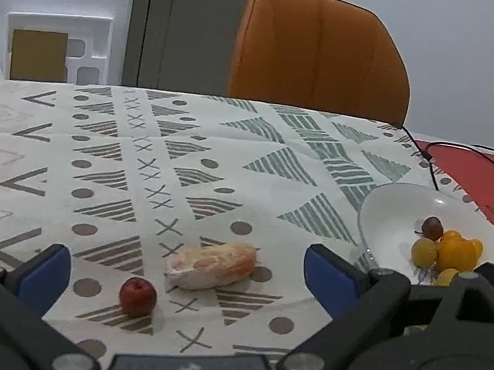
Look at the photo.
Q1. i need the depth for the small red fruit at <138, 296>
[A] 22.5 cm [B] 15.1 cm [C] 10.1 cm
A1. A

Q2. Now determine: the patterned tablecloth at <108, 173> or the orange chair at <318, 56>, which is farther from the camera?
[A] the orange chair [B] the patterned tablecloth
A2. A

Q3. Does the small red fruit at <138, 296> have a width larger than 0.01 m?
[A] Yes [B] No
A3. A

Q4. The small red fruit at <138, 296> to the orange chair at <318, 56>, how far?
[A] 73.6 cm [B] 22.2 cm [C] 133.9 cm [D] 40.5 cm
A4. A

